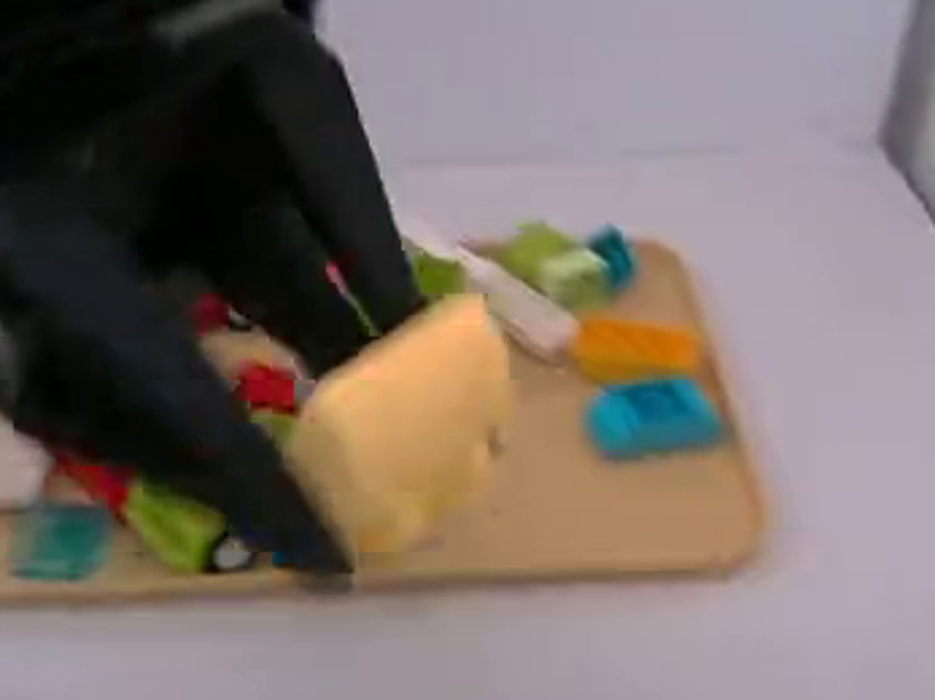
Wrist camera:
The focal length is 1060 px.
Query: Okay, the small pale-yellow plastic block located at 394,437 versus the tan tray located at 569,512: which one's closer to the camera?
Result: The small pale-yellow plastic block.
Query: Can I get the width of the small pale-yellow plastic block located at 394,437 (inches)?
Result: 1.5 inches.
